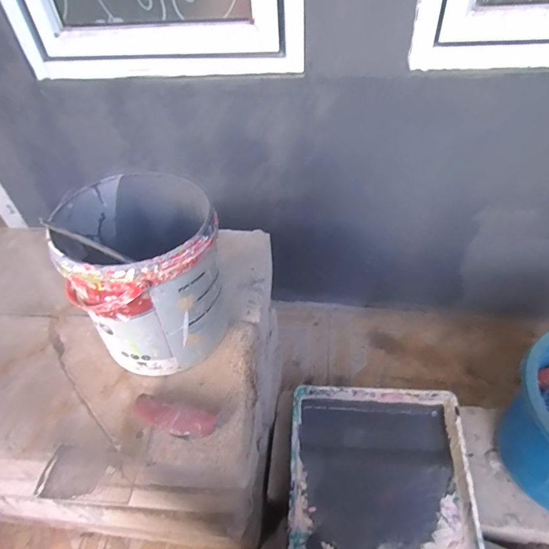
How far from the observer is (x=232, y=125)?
2.486 ft

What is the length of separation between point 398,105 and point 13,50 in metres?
0.697

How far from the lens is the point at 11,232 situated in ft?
2.514

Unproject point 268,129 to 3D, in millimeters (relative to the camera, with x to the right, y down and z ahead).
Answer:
(-11, -272, 759)

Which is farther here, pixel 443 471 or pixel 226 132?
pixel 226 132

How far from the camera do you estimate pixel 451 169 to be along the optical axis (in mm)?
765

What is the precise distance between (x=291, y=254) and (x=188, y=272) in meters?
0.568

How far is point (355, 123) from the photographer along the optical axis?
73.0 centimetres

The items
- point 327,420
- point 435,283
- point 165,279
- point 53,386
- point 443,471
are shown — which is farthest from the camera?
point 435,283

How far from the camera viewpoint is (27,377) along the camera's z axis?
1.723 ft

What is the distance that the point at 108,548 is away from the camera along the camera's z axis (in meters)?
0.740

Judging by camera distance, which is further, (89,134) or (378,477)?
(89,134)

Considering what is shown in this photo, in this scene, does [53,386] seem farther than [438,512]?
No

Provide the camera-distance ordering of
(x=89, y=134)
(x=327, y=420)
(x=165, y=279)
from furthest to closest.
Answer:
(x=89, y=134), (x=327, y=420), (x=165, y=279)

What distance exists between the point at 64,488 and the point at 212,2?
0.704 m

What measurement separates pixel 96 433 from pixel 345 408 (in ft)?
1.533

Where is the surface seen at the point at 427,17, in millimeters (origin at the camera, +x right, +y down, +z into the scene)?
(228, -384, 613)

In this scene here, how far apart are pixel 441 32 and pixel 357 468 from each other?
716 millimetres

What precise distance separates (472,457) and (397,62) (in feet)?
2.243

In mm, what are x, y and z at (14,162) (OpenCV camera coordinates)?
(-607, -261, 935)

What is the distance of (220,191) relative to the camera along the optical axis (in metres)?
0.864

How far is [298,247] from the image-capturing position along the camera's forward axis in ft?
3.129

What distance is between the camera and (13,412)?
1.614 ft
